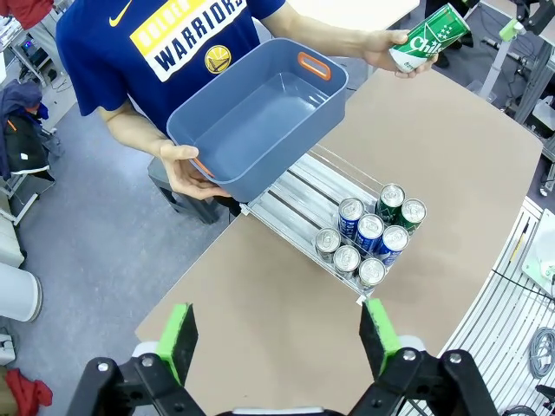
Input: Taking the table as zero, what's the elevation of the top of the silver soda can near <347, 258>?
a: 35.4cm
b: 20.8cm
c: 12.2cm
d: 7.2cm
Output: c: 12.2cm
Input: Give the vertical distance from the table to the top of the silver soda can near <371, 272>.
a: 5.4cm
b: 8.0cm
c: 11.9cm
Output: c: 11.9cm
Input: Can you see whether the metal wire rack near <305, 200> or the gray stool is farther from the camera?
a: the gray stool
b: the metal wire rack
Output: a: the gray stool
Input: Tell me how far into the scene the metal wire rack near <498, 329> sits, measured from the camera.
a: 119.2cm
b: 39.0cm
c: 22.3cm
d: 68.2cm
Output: d: 68.2cm
